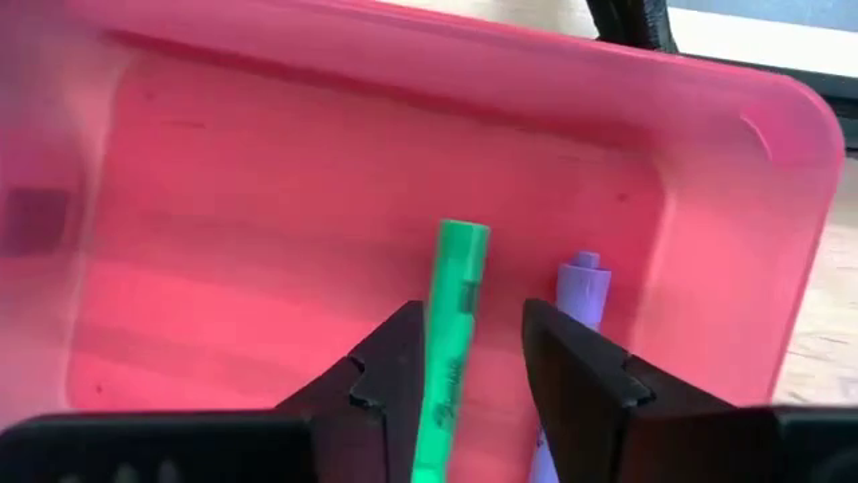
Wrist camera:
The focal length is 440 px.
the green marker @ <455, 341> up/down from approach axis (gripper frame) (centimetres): down: 3
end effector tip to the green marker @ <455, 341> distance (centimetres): 5
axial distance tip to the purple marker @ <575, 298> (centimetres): 4
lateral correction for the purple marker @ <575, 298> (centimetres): right: 4
